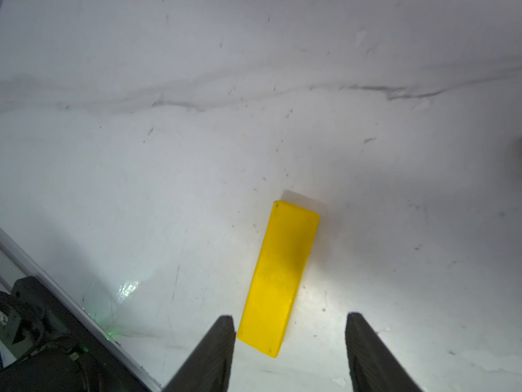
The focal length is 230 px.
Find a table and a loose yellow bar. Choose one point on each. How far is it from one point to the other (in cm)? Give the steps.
Table: at (423, 245), depth ≈ 13.9 cm
Loose yellow bar: at (280, 276), depth ≈ 14.7 cm
Gap across the image ≈ 9.0 cm
Depth gap = 14.7 − 13.9 = 0.8 cm
Total distance = √(gap across the image² + depth gap²) = √(9.0² + 0.8²) = 9.0 cm
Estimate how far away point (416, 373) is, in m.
0.141
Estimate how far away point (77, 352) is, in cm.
20.7
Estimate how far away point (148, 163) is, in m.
0.187
